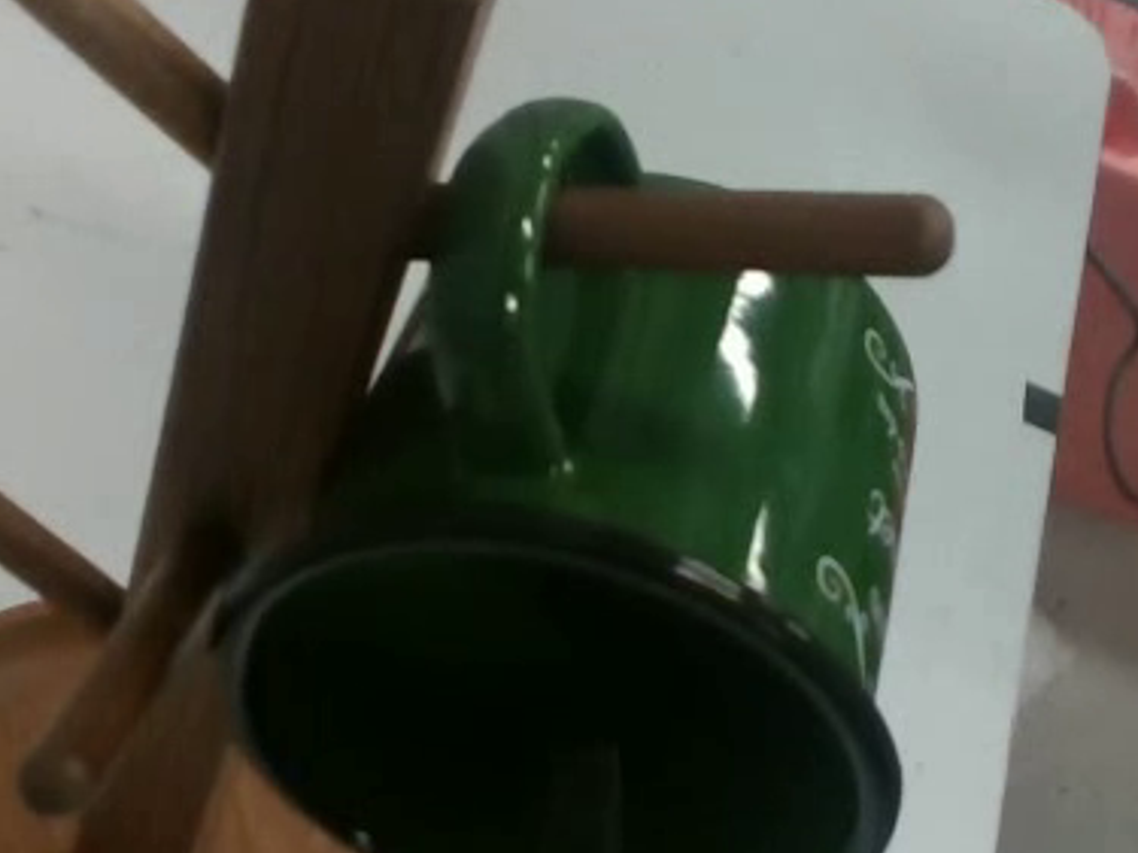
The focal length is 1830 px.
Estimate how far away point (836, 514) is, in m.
0.232
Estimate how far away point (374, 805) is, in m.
0.265
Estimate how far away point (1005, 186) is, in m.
0.669
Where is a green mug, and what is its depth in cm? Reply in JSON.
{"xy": [605, 523], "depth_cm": 20.9}
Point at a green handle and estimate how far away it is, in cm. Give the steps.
Location: (550, 144)
Edge pixels: (473, 460), (564, 101)
Apparent span = sqrt((564 - 473)^2 + (460 - 101)^2) = 370 px
Physical span ≈ 4.6 cm
Depth = focal length * physical span / apparent span = 1830 * 4.6 / 370 = 22.8 cm
